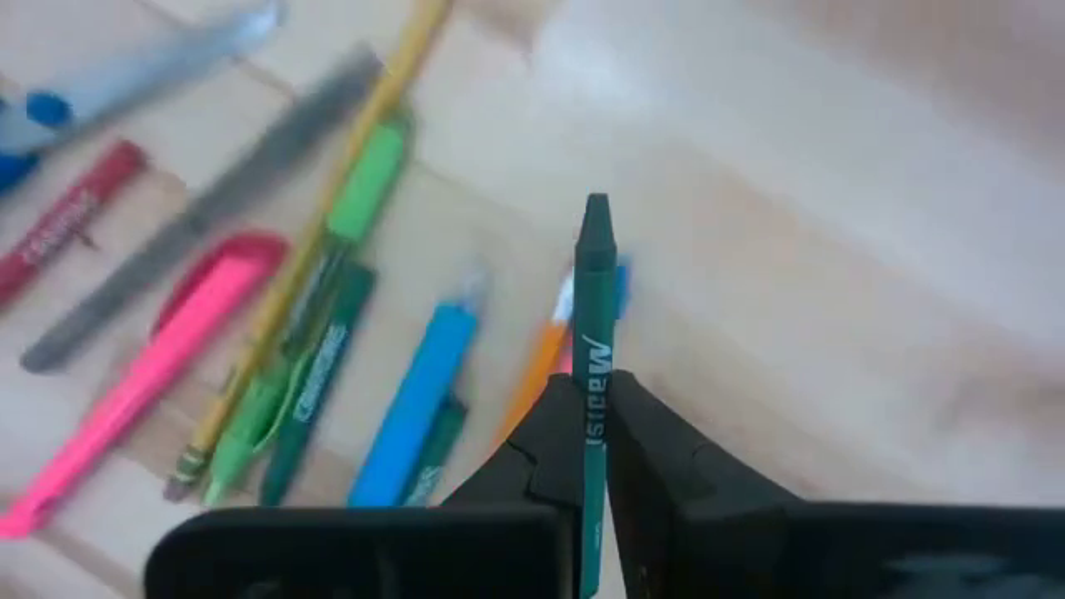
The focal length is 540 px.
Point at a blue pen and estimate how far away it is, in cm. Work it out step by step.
Pixel: (378, 488)
Endpoints: (403, 381), (443, 399)
Size in the image = √((443 - 403)² + (399 - 381)²) = 44 px
Physical size ≈ 1.3 cm
Distance from the camera = focal length · physical size / size in the image = 540 · 1.3 / 44 = 16.0 cm
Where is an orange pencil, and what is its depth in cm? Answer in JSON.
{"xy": [553, 335], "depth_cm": 16.1}
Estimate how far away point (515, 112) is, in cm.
16.2
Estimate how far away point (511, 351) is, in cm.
16.6
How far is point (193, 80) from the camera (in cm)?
16.9
